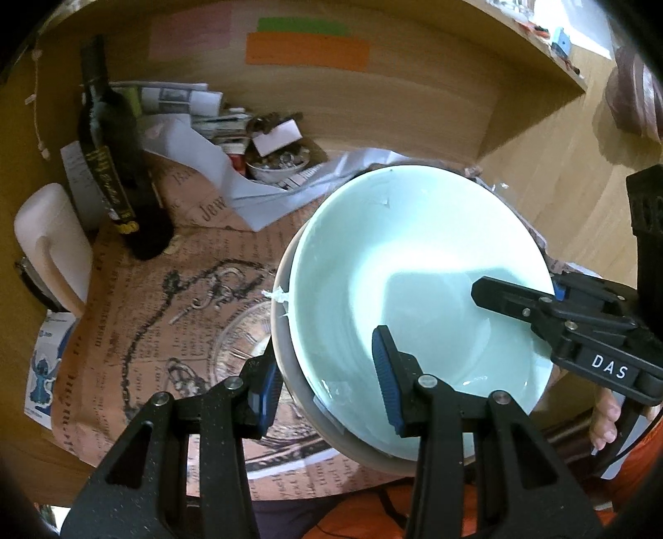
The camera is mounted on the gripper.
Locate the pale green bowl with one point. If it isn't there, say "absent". [414, 282]
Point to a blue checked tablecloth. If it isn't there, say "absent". absent
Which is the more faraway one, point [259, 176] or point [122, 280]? point [259, 176]
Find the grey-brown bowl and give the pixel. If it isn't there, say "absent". [286, 365]
